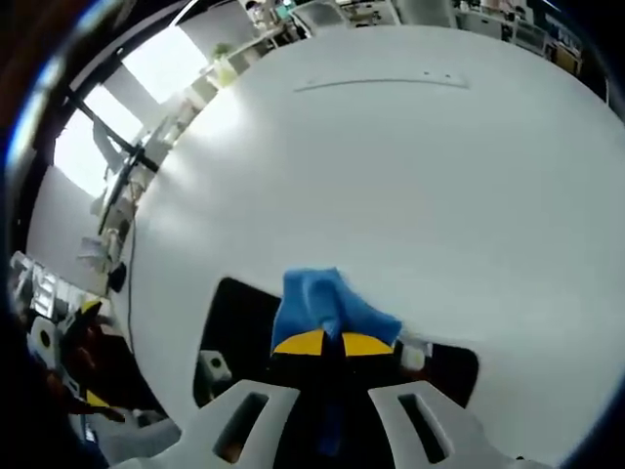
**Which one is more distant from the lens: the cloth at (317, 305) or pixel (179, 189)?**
Pixel (179, 189)

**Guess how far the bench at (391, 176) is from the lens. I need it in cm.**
16.9 cm

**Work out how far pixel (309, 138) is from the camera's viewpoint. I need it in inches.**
9.0 in

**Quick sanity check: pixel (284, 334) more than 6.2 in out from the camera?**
No

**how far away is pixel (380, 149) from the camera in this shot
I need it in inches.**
7.3 in

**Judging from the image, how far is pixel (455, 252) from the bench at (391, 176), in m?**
0.085 m

